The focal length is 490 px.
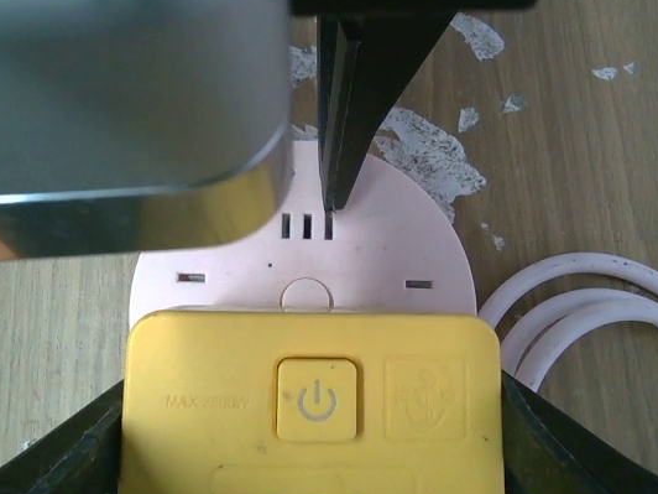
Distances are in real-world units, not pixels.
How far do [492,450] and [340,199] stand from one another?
0.075m

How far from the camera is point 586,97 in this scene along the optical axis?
0.613 ft

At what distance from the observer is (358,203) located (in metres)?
0.144

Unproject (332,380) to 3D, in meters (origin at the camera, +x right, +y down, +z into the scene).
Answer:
(0.000, 0.020, 0.074)

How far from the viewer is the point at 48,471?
6.5 centimetres

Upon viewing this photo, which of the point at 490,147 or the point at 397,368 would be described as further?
the point at 490,147

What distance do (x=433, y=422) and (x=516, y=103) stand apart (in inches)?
5.80

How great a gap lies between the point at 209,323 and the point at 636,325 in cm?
16.3

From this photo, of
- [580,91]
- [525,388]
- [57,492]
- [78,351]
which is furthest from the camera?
[580,91]

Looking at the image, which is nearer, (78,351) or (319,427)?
(319,427)

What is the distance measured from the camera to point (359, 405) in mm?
75

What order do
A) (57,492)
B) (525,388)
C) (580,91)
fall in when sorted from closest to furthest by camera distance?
(57,492), (525,388), (580,91)

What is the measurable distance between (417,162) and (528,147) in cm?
4.3

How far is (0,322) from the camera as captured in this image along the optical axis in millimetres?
164

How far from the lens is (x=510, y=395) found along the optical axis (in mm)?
82

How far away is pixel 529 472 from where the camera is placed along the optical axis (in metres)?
0.074

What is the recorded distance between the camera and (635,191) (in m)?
0.182

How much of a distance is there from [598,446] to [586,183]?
0.137 meters

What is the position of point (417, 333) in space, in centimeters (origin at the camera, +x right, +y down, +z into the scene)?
(1.4, 1.4, 7.7)

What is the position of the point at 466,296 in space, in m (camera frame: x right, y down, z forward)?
(0.040, 0.014, 0.143)

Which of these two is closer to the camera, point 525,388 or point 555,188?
point 525,388

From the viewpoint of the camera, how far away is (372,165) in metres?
0.147

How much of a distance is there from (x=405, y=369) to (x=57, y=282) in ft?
0.463
